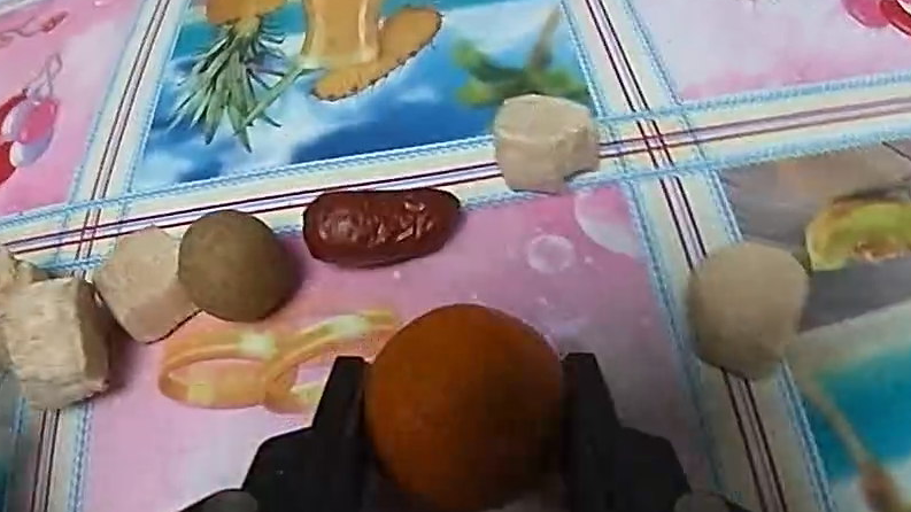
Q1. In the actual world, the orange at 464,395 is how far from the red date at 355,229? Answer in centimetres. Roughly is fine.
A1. 5 cm

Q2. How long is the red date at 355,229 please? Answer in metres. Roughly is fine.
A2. 0.03 m

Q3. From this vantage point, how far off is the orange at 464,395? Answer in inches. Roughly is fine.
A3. 4 in

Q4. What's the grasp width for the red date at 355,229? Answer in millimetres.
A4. 15 mm

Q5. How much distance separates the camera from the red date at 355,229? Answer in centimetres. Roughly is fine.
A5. 14 cm

